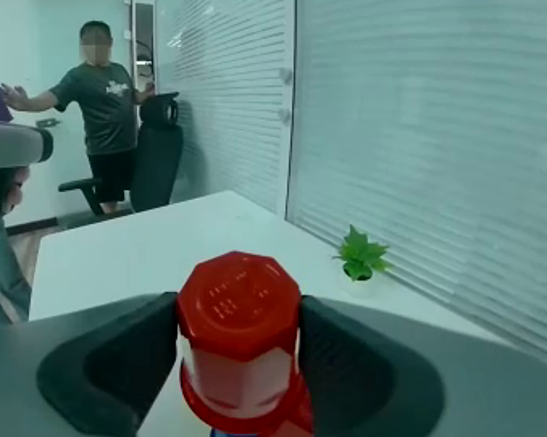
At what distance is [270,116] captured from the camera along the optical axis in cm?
62.8

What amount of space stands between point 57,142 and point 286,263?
223.2cm

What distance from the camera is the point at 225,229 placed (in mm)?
602

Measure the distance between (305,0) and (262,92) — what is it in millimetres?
263

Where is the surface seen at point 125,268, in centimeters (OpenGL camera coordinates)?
(-29.4, -10.9, -43.8)

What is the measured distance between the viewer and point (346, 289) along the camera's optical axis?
0.422 meters

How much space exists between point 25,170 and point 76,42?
232.4cm

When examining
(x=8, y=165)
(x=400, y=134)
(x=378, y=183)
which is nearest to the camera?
(x=8, y=165)

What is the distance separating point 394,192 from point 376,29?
0.300 metres

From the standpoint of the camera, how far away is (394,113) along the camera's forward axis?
1.291 ft

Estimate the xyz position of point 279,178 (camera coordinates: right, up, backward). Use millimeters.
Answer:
(18, 105, -635)

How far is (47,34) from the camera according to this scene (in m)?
1.129

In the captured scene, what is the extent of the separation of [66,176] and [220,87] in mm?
1886

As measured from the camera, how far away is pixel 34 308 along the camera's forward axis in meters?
0.301

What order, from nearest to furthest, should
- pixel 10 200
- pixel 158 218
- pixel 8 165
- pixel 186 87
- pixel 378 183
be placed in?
pixel 8 165, pixel 10 200, pixel 378 183, pixel 158 218, pixel 186 87

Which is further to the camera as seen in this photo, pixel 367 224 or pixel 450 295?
pixel 367 224

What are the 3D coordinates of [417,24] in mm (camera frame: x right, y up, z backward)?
(248, 301, -303)

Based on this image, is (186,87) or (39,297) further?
(186,87)

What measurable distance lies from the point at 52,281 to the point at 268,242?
18.37 inches

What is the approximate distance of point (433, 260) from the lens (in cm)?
41.8

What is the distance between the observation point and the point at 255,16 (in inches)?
21.23

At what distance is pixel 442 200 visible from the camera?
0.379m

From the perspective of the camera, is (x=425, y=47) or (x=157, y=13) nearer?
(x=425, y=47)
